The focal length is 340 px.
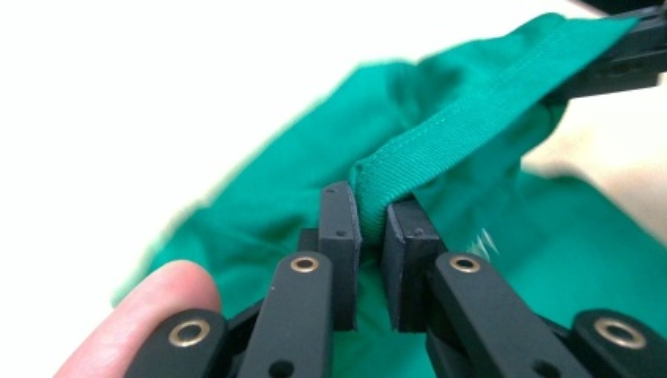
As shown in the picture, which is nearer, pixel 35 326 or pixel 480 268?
pixel 480 268

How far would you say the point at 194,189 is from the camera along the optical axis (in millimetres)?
210

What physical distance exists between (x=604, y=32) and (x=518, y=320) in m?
0.110

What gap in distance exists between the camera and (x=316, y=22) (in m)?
0.341

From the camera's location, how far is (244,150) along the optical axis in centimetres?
23.2

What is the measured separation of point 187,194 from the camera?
20.7cm

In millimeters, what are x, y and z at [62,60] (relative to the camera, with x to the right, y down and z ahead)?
(-219, -104, 273)

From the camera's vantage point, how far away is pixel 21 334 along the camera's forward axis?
15.6 cm

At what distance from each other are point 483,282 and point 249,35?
321 mm

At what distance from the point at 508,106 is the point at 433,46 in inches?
10.35

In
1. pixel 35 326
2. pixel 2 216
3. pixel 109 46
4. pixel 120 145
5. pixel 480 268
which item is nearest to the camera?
pixel 480 268

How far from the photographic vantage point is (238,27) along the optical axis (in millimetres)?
324

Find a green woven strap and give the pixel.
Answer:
(463, 122)

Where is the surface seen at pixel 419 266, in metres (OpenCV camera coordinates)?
(0.018, 0.017, 0.074)

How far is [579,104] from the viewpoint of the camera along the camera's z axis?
0.974 ft

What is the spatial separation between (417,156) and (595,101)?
30.1cm

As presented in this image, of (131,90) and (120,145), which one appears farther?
(131,90)

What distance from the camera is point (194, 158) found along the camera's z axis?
0.224 metres
